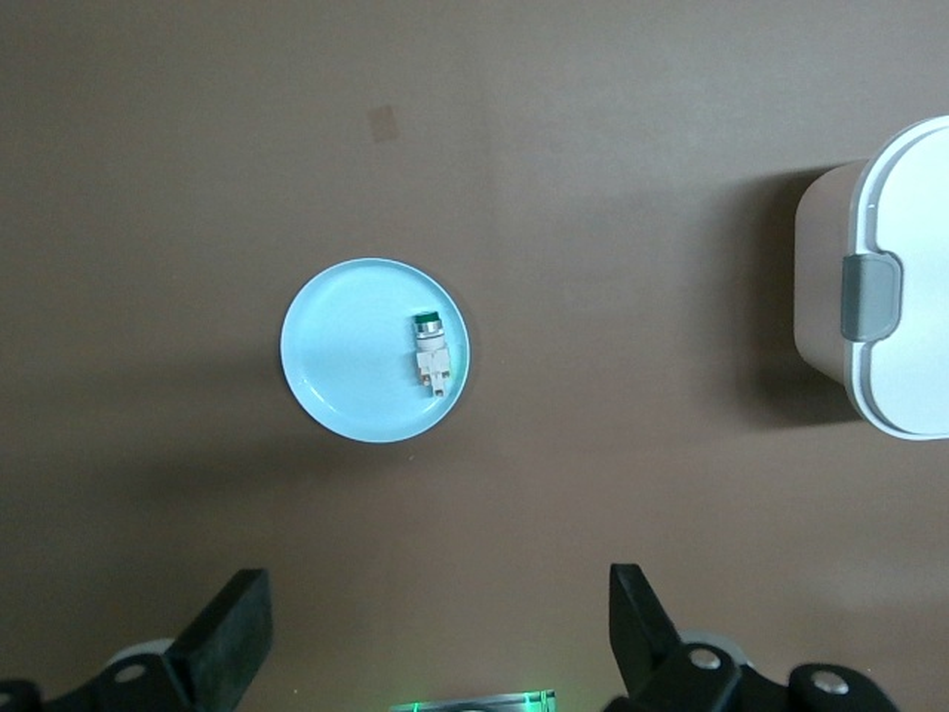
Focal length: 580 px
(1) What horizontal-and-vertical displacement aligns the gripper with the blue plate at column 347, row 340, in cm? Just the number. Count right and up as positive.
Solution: (-12.1, +4.8)
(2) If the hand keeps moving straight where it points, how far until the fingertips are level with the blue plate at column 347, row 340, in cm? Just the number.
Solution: 41.3
